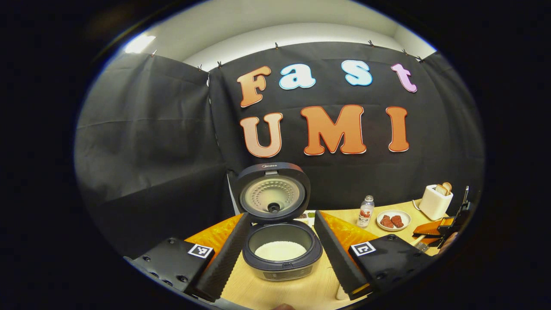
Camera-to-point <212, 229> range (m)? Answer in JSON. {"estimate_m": 0.102}
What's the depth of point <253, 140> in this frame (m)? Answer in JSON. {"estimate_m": 0.962}
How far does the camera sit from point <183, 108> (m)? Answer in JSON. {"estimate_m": 0.756}
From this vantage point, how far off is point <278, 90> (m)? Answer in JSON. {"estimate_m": 0.824}
